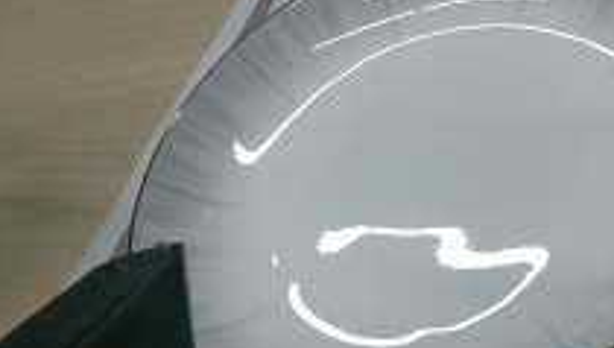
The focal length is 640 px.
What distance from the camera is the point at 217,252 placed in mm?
216

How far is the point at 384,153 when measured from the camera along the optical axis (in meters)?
0.224

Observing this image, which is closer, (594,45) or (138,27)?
(594,45)

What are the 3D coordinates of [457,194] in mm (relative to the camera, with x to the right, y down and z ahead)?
(48, 6, 198)

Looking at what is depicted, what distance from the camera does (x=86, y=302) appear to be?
7.6 cm

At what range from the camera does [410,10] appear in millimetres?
242

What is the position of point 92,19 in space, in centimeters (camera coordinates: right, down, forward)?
(-12.3, -9.0, 40.9)

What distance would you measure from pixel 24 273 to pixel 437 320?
0.610 feet

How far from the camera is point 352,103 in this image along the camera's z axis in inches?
9.54

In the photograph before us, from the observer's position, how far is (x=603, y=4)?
193mm

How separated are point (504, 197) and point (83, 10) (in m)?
0.321

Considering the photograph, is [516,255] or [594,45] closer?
[516,255]

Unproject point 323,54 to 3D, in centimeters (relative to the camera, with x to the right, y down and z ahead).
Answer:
(0.7, -4.5, 24.9)

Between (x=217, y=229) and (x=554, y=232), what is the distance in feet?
0.366

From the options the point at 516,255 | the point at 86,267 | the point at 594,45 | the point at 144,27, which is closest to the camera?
the point at 516,255

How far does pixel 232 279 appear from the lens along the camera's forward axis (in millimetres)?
209

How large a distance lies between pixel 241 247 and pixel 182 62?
0.458 ft

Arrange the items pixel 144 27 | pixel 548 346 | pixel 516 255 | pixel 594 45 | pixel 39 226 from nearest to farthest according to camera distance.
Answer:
pixel 548 346 → pixel 516 255 → pixel 594 45 → pixel 39 226 → pixel 144 27

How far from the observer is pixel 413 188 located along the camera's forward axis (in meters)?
0.209

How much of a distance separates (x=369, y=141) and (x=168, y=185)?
0.070m

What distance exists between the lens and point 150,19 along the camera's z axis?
37.4cm

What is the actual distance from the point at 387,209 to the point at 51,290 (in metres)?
0.143

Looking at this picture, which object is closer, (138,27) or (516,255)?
(516,255)
